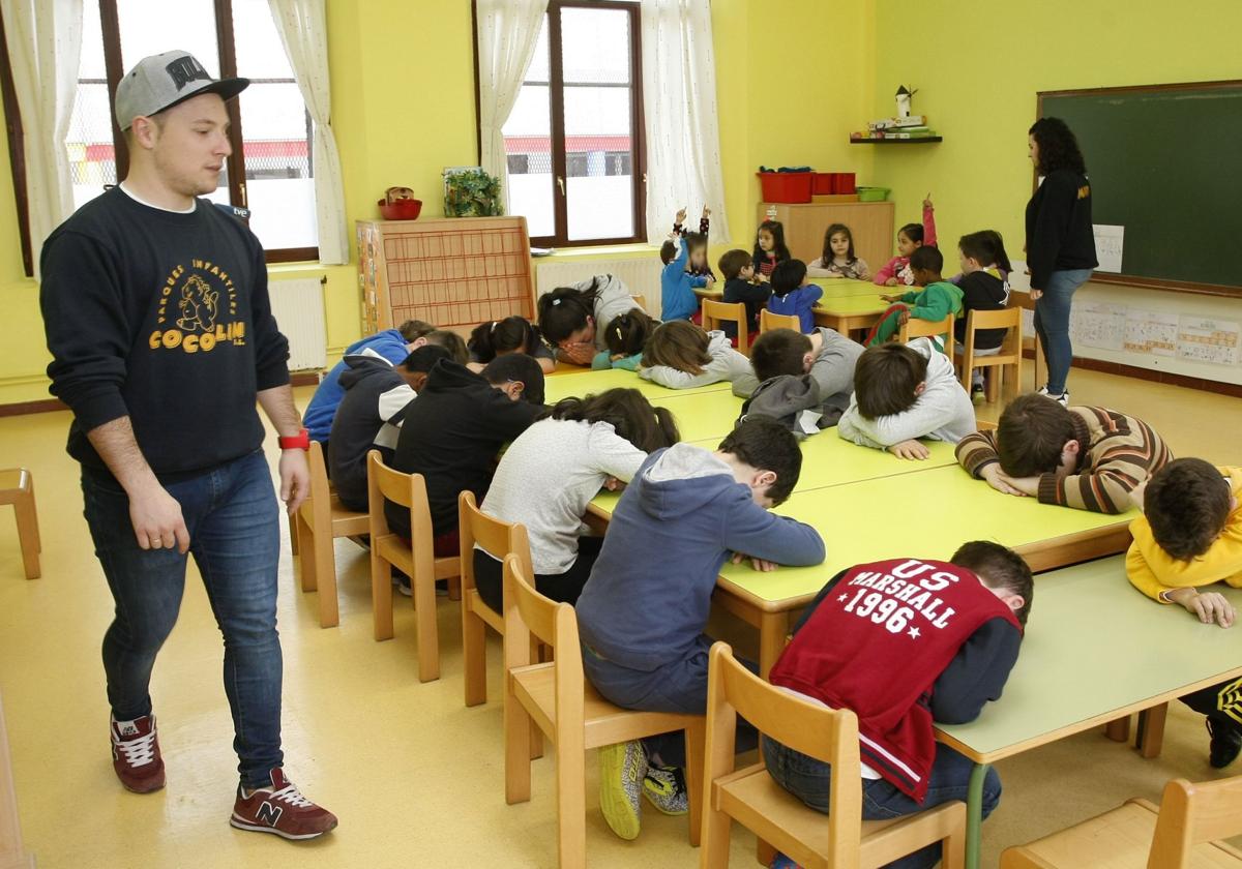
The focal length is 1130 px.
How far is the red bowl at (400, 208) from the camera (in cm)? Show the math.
Edges: (378, 208), (421, 207)
Physical size: about 28.1 cm
Apparent size = sqrt((421 - 378)^2 + (208 - 207)^2) = 43 px
Distance from the camera = focal length * physical size / apparent size = 1130 * 28.1 / 43 = 738.4 cm
